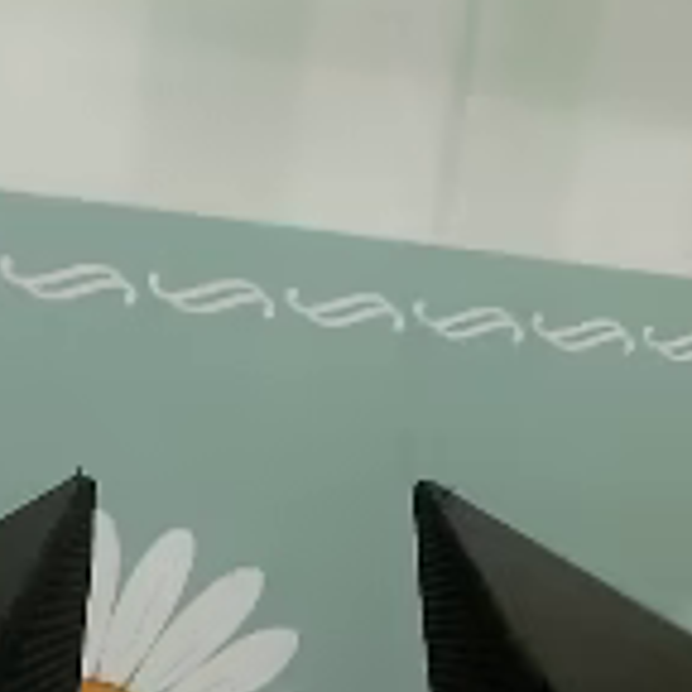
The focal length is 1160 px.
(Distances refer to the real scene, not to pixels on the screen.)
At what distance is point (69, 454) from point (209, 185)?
0.236ft

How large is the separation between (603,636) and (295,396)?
0.674ft

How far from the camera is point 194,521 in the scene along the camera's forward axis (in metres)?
0.28

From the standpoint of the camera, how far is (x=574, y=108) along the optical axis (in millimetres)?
308

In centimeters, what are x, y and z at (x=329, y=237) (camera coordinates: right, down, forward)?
(-0.4, -2.7, 28.7)

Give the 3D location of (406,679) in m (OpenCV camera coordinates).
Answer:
(0.016, 0.089, 0.308)

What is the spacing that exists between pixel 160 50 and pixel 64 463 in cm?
9.9

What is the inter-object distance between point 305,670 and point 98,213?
12.7 cm

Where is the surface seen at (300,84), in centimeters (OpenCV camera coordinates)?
(-1.1, -6.3, 27.9)

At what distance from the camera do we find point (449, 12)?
0.29 m

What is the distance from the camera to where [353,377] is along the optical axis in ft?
0.96

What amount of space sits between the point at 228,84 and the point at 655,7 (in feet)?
0.40

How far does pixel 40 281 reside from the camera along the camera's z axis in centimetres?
26.2

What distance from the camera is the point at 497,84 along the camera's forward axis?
29.9cm

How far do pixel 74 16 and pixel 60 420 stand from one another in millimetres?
93

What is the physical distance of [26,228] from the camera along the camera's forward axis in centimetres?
26.0

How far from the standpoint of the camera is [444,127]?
295mm

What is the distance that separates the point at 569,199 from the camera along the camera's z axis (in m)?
0.31
